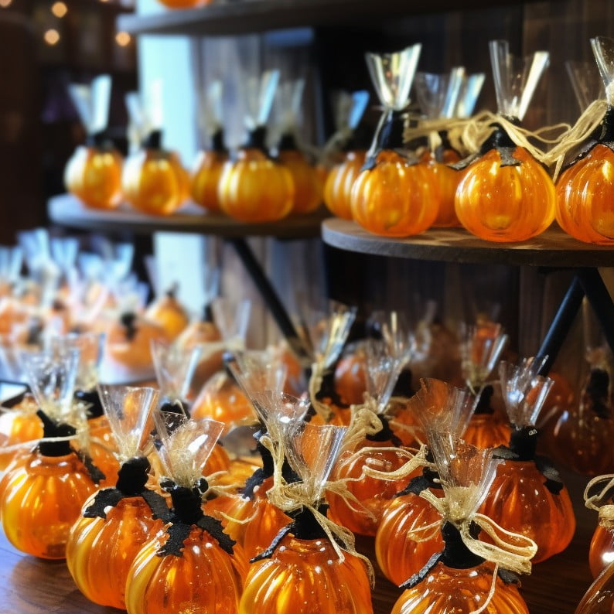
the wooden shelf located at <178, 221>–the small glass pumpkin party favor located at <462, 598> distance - 558mm
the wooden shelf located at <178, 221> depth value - 1263mm
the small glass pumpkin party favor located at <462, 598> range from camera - 823mm
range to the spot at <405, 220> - 980mm
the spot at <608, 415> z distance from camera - 1129mm
